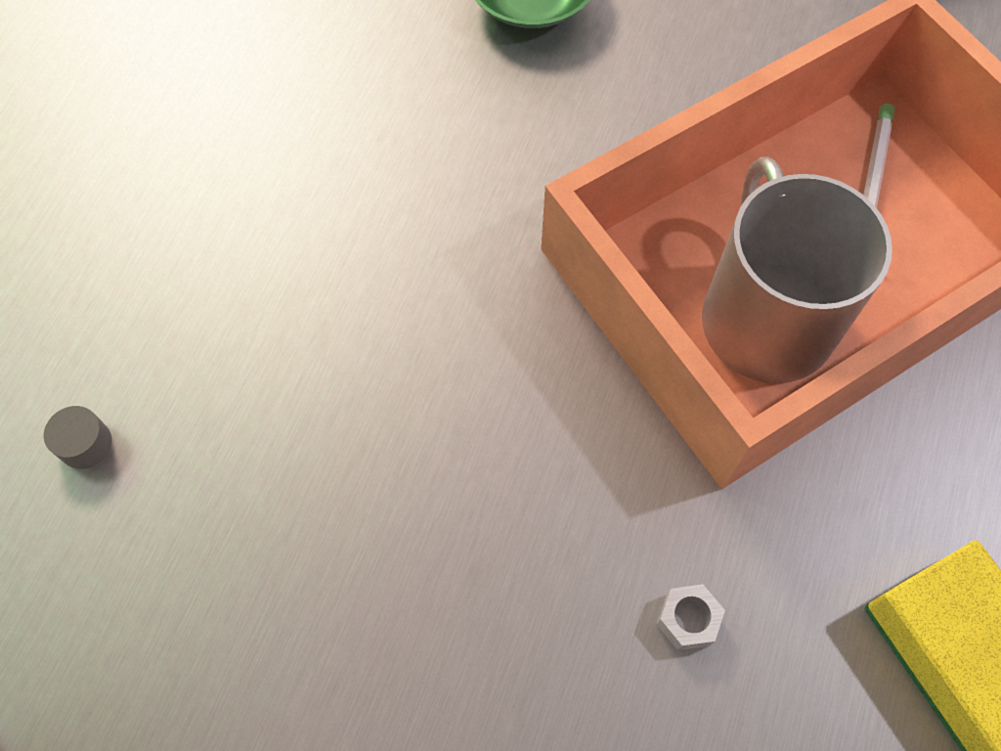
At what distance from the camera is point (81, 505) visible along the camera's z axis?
2.019 feet

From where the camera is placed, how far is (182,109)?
735 mm

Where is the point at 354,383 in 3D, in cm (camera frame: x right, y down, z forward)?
(-9.3, 0.5, 64.7)

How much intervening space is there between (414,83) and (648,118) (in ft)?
0.564

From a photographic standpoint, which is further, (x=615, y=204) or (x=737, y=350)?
(x=615, y=204)

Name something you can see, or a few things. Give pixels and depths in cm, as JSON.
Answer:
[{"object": "mug", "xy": [800, 261], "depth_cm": 66.1}]

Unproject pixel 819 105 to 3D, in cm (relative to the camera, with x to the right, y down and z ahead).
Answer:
(22.7, -19.2, 72.2)

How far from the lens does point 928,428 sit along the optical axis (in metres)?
0.634

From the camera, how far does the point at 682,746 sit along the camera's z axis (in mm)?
559

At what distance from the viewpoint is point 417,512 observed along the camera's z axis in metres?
0.613

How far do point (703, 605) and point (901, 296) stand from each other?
0.251m

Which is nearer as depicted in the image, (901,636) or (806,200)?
(901,636)

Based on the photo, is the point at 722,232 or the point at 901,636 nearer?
the point at 901,636

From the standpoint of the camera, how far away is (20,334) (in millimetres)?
662

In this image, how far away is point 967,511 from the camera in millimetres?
612

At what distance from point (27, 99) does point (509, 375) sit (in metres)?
0.413

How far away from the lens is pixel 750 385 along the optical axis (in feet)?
2.108

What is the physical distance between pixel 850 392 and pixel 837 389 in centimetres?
3.7
